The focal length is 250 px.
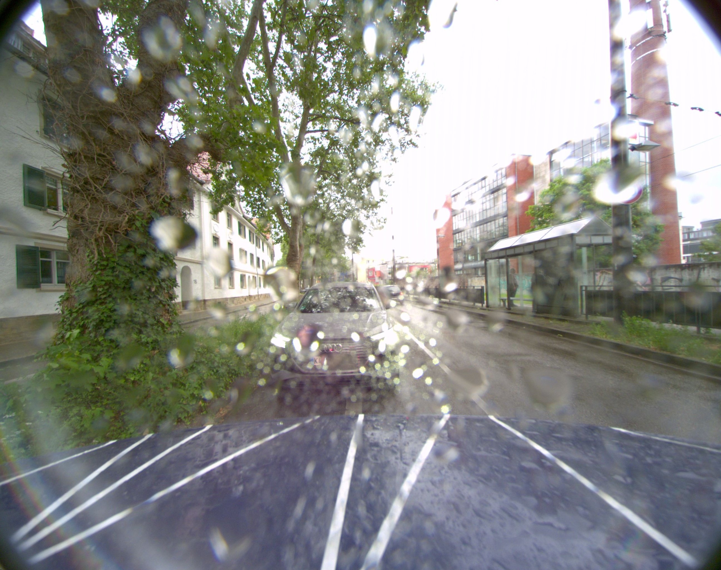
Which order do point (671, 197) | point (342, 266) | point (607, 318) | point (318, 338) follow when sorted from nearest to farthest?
point (318, 338) → point (607, 318) → point (671, 197) → point (342, 266)

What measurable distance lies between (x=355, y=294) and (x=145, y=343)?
3.16 metres

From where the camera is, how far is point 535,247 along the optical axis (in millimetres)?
8942

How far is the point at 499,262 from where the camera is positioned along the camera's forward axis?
11716 mm

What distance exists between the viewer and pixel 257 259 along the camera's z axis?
119 feet

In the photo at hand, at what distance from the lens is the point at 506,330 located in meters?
8.90

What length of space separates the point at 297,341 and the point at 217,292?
72.3ft

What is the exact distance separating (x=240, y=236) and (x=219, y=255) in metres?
6.87

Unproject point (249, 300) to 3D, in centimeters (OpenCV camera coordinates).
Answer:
(-1371, 150, 3101)

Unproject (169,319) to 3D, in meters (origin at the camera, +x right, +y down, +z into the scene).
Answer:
(-2.62, 0.42, 3.44)

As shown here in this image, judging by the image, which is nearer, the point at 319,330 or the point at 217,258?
the point at 319,330

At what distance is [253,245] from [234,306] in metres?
11.4

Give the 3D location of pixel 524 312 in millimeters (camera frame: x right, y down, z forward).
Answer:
(6166, 942, 9620)

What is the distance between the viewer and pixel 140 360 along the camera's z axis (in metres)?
3.00

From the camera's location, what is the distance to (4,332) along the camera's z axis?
27.5 feet

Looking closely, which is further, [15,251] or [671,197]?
[671,197]

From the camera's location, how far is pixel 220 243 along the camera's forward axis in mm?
23114

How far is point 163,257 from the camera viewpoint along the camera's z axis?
11.5 feet

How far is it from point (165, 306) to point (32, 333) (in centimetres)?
1077

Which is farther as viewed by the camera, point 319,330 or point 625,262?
point 625,262

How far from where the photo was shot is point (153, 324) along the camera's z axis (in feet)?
10.7

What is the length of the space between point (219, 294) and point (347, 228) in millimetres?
13017

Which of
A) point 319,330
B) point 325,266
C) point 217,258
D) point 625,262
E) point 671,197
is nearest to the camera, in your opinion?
point 319,330
